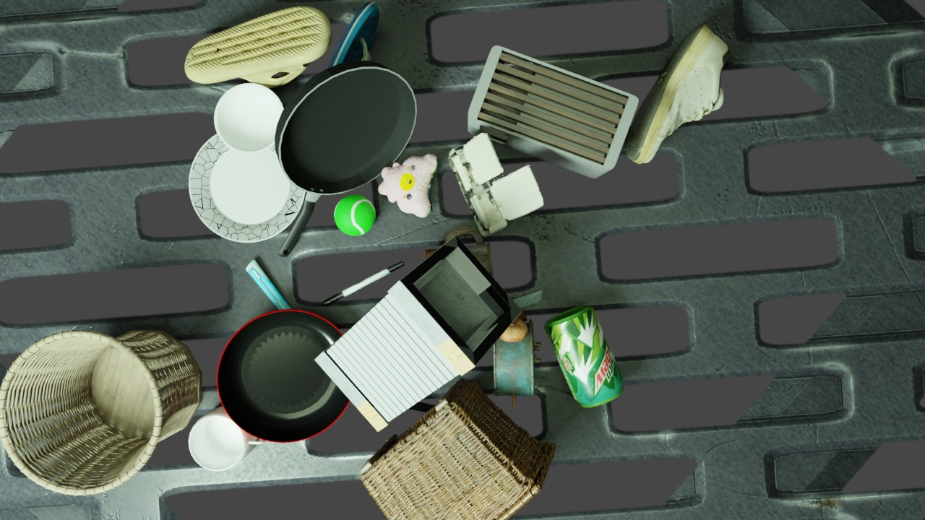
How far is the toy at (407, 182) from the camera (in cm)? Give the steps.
Edges: (424, 155), (424, 218)
Actual size across the line of sight ≈ 10.1 cm
Size in the image = 218 − 155 = 63 px
Focal length ≈ 660 px
Depth = focal length × actual size / size in the image = 660 × 10.1 / 63 = 105.8 cm
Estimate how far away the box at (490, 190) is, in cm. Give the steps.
Edges: (476, 135), (514, 219)
Actual size across the line of sight ≈ 14.0 cm
Size in the image = √((514 − 476)² + (219 − 135)²) = 92 px
Depth = focal length × actual size / size in the image = 660 × 14.0 / 92 = 100.4 cm
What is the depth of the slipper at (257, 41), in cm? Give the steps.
Edges: (187, 78), (331, 30)
Actual size across the line of sight ≈ 24.0 cm
Size in the image = √((331 − 187)² + (78 − 30)²) = 152 px
Depth = focal length × actual size / size in the image = 660 × 24.0 / 152 = 104.2 cm
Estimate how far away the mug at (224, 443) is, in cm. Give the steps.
Edges: (236, 423), (197, 463)
Actual size across the line of sight ≈ 9.0 cm
Size in the image = √((236 − 197)² + (463 − 423)²) = 56 px
Depth = focal length × actual size / size in the image = 660 × 9.0 / 56 = 106.1 cm
